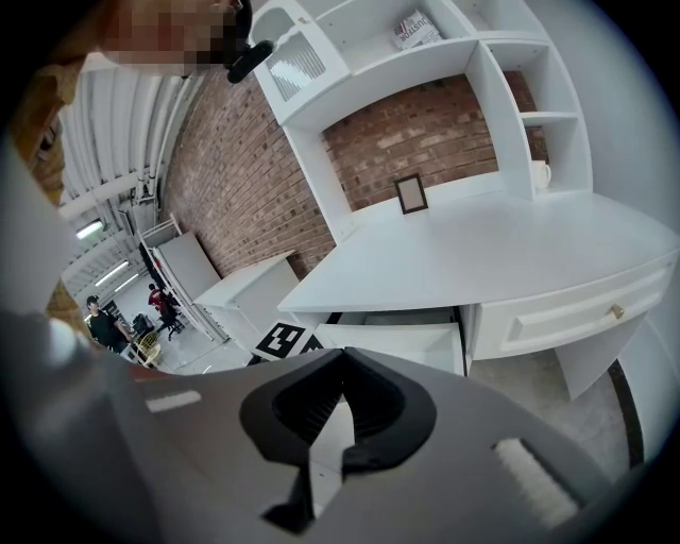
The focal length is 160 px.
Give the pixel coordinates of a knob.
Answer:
(615, 311)

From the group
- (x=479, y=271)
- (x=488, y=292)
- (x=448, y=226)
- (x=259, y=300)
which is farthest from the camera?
(x=259, y=300)

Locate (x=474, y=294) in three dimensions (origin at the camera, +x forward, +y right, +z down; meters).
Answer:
(0.170, 0.171, 0.036)

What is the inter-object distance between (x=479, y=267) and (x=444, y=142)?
64.2 centimetres

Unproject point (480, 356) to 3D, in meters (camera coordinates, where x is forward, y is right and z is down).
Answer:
(0.207, 0.246, 0.159)

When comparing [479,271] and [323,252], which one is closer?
[479,271]

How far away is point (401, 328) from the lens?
306mm

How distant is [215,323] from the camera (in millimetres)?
1659

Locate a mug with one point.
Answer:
[542,173]

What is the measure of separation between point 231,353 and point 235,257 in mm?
1143

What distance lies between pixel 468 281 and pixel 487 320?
6.3 centimetres

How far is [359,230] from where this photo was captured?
0.711m

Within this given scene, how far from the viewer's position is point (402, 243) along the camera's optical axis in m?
0.395

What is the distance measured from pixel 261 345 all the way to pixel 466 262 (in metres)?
0.326

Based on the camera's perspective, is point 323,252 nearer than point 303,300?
No

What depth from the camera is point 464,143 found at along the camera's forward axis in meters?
0.468

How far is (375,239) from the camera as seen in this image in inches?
19.82

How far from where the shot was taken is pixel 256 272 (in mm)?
981

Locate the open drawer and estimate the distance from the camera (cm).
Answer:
(403, 343), 32.1 cm

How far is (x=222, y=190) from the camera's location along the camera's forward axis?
1117 millimetres
